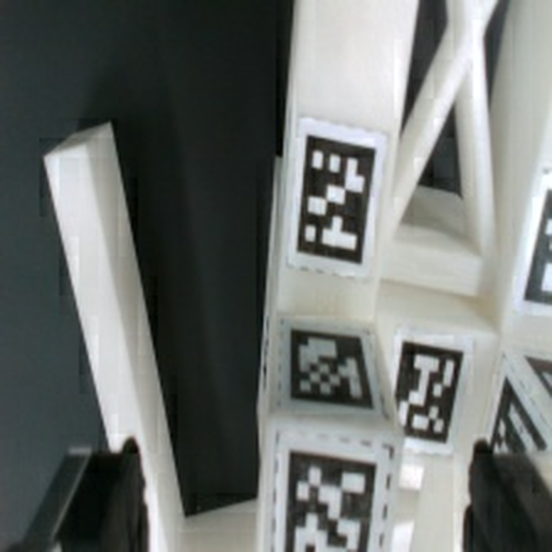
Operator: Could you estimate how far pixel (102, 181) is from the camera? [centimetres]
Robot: Close to 18.8cm.
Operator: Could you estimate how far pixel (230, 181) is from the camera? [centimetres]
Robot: Close to 21.1cm.
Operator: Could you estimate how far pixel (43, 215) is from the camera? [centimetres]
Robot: Close to 21.2cm.
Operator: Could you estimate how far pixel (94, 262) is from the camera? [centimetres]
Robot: Close to 18.8cm.
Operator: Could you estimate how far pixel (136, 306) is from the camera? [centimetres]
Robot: Close to 21.5cm.
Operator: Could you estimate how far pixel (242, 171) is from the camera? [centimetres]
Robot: Close to 21.0cm.
